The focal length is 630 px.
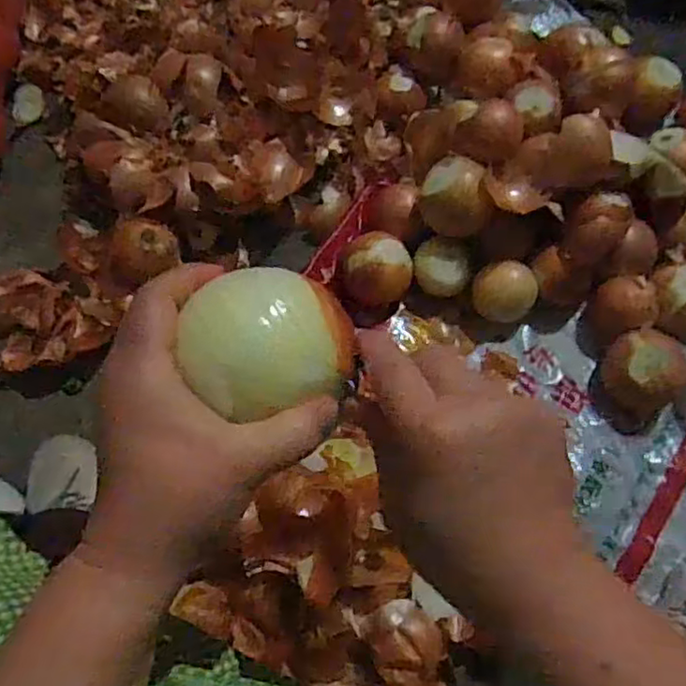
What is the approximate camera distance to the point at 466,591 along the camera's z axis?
25.0cm

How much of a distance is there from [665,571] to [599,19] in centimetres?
92.7

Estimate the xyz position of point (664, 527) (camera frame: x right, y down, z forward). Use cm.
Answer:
(41.3, 23.6, 81.0)

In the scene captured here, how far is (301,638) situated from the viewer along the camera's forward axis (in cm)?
68.6

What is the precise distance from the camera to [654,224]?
0.906 meters

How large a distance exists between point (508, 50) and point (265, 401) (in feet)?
2.578

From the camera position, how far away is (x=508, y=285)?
837mm

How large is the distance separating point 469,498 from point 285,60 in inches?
33.56

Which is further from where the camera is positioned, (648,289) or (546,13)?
(546,13)

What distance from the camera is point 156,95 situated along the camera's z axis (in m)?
0.924

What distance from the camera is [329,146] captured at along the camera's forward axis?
96.4cm

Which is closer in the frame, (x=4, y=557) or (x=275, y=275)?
(x=275, y=275)

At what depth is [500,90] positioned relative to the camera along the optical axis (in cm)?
90.1

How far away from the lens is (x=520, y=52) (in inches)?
35.28

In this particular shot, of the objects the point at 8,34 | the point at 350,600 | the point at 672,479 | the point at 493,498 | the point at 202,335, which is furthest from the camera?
the point at 8,34

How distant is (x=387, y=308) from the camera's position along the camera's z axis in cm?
89.3

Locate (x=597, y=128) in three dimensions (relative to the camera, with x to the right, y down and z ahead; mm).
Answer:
(308, -259, 774)

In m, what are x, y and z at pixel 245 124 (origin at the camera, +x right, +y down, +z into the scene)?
(-0.141, -0.314, 0.918)

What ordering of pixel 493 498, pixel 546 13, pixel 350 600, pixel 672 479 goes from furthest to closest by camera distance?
pixel 546 13 → pixel 672 479 → pixel 350 600 → pixel 493 498

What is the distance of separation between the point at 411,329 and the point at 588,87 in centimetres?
38.6

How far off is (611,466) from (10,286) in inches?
32.40

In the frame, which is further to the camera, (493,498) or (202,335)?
(202,335)

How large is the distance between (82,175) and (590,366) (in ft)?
2.509
